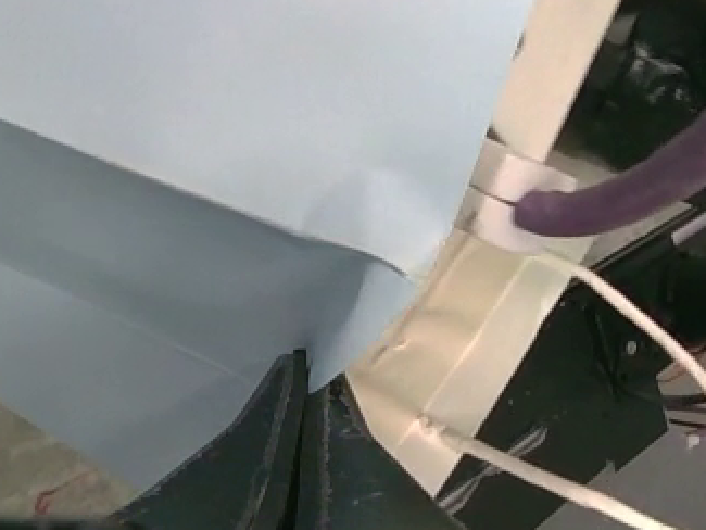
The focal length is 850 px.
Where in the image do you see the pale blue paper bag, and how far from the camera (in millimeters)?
(92, 33), 149 millimeters

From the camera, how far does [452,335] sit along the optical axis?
251 mm

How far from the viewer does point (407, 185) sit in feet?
0.43

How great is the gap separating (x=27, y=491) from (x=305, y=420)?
271mm

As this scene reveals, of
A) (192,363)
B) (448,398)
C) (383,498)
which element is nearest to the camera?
(383,498)

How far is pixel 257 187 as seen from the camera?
13.7 cm

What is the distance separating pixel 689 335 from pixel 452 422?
40.3 centimetres

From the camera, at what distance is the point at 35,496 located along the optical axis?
1.126 ft

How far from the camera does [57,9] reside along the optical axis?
0.15 metres

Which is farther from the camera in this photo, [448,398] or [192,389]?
[448,398]

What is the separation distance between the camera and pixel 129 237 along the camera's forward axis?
0.528 ft

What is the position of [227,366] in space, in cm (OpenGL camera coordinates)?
(-2.5, -2.0, -16.9)

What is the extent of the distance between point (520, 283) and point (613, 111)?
0.06m

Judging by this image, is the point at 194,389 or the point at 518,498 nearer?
the point at 194,389

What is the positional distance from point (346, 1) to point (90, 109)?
0.160ft

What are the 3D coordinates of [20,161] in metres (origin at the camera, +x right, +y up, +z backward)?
(-0.064, 0.020, -0.164)

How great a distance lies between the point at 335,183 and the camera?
0.13 meters

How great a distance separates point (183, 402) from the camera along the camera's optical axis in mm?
183
